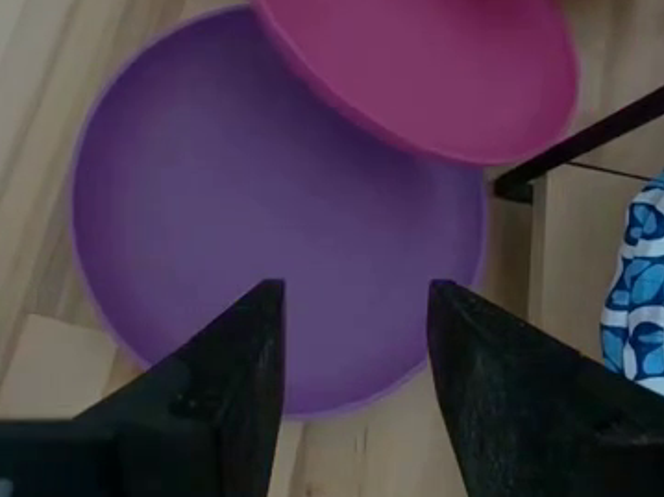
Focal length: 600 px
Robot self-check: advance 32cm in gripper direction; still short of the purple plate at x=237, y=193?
no
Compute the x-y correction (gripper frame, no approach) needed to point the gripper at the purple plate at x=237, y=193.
left: 5cm, then down: 4cm
